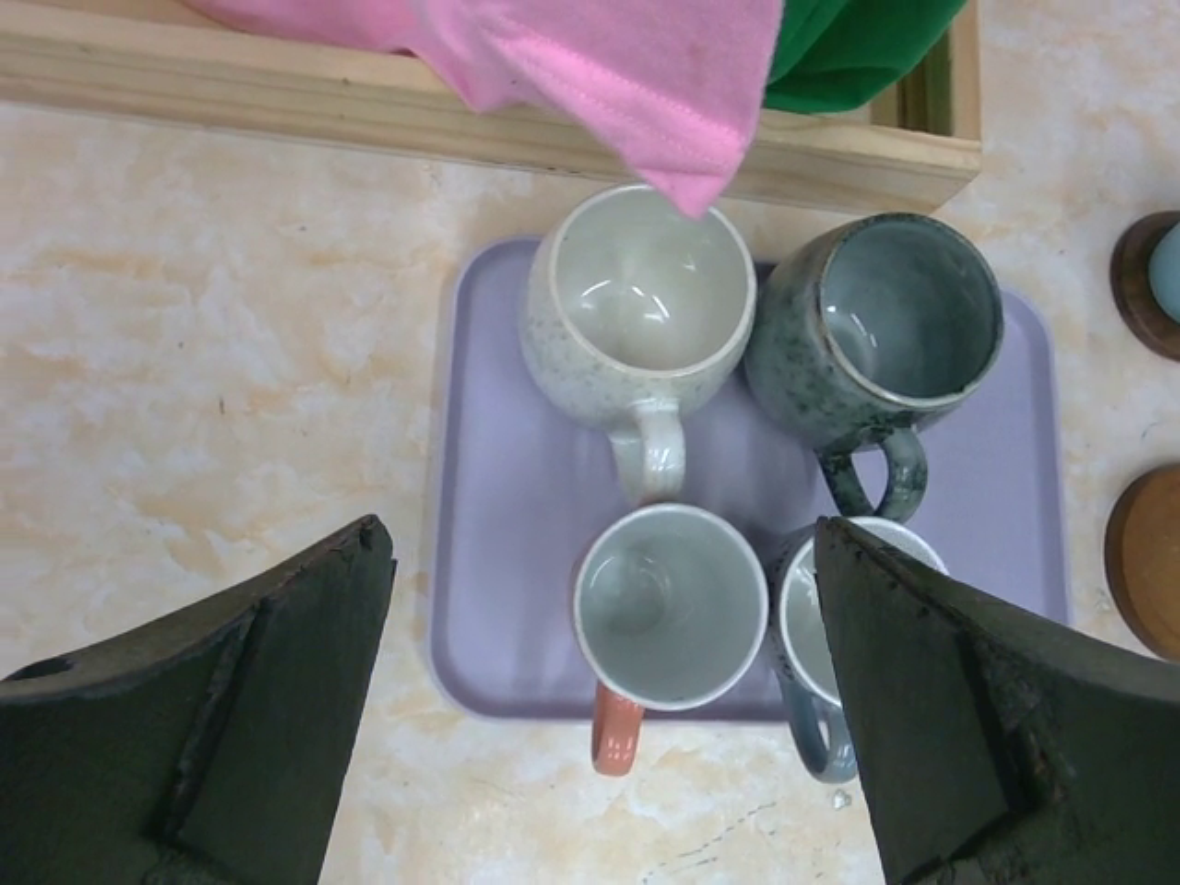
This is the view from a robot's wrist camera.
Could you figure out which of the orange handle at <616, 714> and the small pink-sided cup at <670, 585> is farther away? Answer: The small pink-sided cup is further away.
